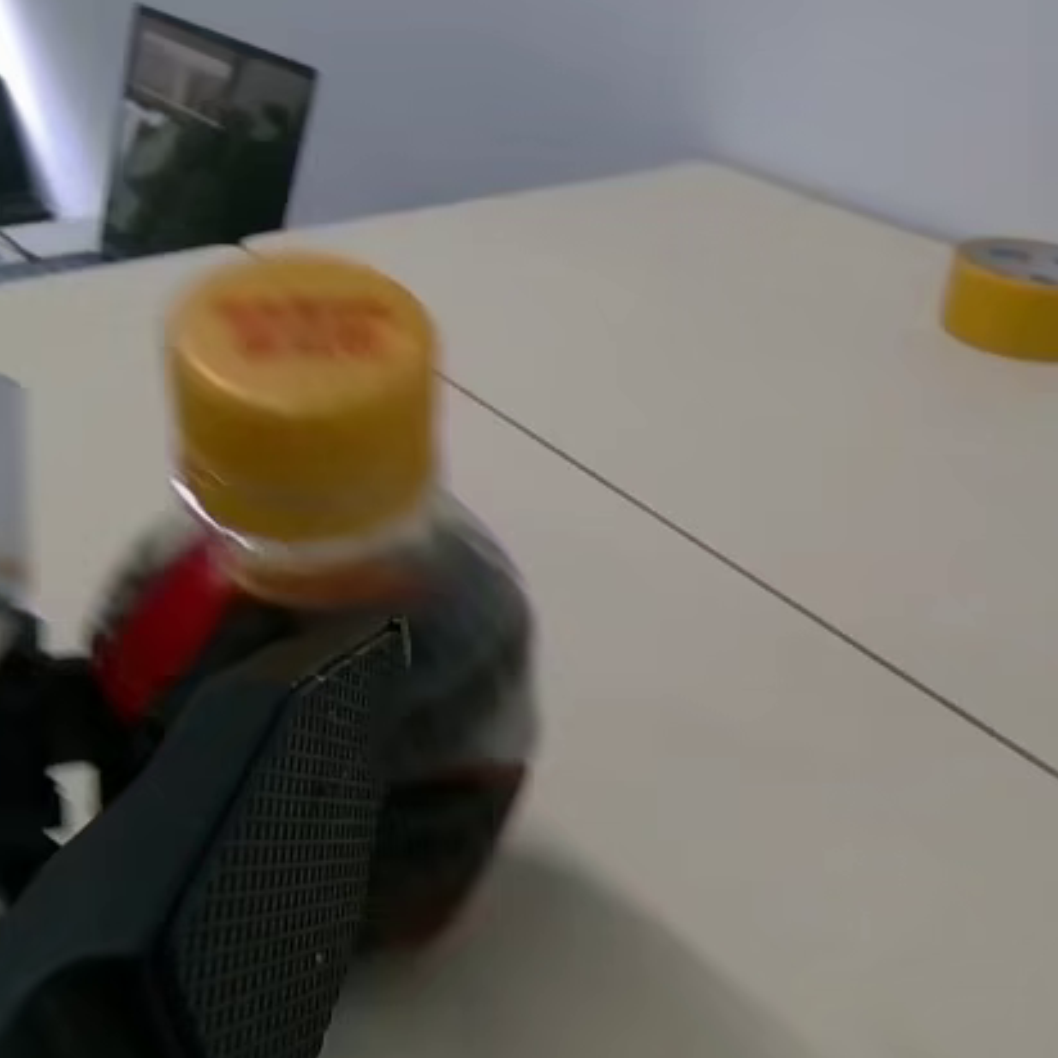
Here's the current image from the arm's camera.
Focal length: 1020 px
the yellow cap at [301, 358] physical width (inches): 1.2
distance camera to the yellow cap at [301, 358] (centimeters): 12.0
